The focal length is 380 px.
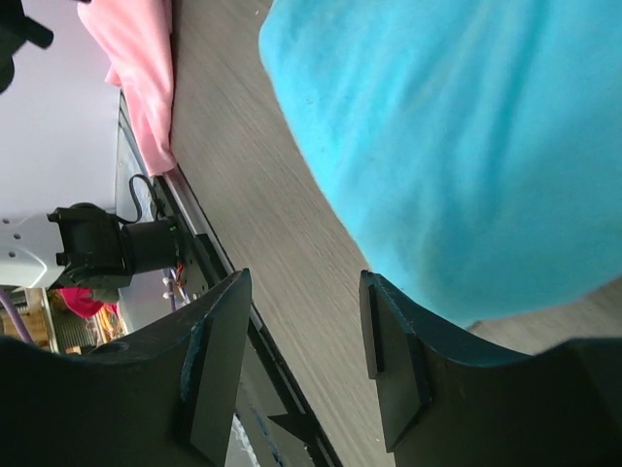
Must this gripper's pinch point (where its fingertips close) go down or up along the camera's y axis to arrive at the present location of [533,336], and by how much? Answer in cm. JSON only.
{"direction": "down", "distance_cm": 2.7}

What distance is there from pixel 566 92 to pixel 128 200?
707mm

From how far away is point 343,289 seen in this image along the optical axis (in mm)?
262

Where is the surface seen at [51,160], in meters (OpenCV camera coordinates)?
(-0.450, -0.126, 0.649)

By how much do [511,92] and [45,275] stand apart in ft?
1.381

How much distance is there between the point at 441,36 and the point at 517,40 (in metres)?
0.029

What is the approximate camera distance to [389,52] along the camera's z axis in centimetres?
15.7

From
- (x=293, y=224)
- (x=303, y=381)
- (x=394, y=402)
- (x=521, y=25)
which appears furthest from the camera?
(x=303, y=381)

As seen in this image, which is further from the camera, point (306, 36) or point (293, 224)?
point (293, 224)

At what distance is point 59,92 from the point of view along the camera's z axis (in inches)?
22.79

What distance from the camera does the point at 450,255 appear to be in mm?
149

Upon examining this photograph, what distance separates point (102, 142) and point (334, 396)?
624 mm

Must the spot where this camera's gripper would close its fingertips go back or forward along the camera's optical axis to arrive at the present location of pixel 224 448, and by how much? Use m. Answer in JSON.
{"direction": "back", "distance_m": 0.043}

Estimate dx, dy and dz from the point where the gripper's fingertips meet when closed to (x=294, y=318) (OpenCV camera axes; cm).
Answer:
(-1.2, 5.3, 16.7)

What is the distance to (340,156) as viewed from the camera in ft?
0.598

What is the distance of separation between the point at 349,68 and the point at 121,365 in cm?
16.2

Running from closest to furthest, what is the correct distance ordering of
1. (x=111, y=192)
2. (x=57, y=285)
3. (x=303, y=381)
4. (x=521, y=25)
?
(x=521, y=25) < (x=303, y=381) < (x=57, y=285) < (x=111, y=192)

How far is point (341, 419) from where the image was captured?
0.938ft

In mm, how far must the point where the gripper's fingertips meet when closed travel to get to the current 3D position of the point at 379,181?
53

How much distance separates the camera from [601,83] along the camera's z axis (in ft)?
0.349

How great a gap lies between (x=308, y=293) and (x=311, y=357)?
54mm

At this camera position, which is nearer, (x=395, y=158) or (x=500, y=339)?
(x=395, y=158)

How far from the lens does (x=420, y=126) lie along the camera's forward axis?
0.145 m

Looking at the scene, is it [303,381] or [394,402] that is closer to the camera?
[394,402]

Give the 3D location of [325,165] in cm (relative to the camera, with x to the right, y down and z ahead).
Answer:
(0.6, -3.4, 19.3)

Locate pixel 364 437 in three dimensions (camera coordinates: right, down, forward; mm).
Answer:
(37, 145, 268)

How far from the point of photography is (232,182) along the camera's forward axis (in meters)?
0.366
